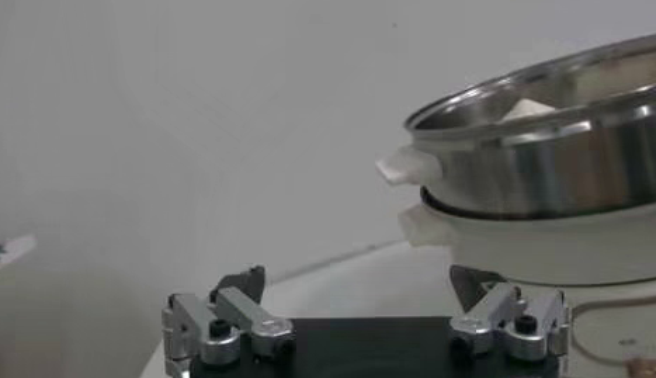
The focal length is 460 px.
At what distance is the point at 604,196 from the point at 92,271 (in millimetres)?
737

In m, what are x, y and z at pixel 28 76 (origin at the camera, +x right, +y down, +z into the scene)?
(-0.441, -0.165, 0.673)

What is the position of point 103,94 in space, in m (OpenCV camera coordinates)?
(-0.336, -0.141, 0.684)

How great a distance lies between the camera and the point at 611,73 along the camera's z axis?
1.618 feet

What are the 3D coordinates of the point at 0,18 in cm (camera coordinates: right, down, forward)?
(-47.0, -24.4, 65.1)

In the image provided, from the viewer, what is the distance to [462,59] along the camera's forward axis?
2.265 ft

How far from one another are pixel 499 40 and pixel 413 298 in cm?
40.7

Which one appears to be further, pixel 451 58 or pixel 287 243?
pixel 287 243

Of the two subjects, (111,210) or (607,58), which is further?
(111,210)

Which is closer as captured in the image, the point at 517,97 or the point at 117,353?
the point at 517,97

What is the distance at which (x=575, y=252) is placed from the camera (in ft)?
1.04

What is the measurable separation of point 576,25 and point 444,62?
8.25 inches

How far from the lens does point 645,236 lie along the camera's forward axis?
297 mm

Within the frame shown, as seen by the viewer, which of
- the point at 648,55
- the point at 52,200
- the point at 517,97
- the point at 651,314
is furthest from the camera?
the point at 52,200

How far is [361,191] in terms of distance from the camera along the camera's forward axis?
0.74 m

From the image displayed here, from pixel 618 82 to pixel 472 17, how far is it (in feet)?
0.83

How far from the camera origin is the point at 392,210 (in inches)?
29.46

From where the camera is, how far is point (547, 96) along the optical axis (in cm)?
53.0

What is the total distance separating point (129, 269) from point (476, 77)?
2.064 ft

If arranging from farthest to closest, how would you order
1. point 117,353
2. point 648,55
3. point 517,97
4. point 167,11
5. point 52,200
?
point 117,353 > point 52,200 > point 167,11 > point 517,97 > point 648,55

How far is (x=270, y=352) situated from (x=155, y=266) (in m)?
0.65

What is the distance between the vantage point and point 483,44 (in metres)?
0.69

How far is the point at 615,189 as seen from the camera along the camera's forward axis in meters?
0.29
